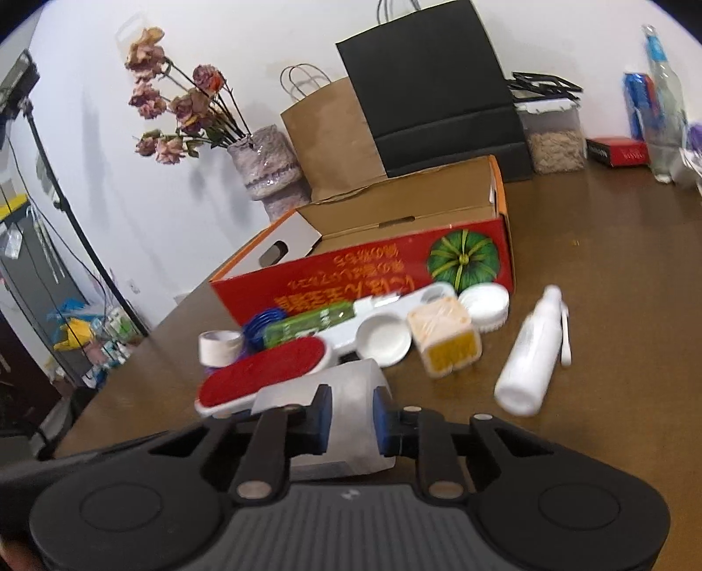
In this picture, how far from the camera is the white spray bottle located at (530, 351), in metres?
0.168m, roughly.

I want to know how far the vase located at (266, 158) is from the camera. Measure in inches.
I'd estimate 25.0in.

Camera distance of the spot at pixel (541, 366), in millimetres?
Its depth is about 160mm.

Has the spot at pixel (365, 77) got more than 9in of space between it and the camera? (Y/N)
Y

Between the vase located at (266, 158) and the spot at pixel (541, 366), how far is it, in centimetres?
About 67.0cm.

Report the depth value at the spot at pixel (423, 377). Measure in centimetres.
Estimated at 22.4cm.

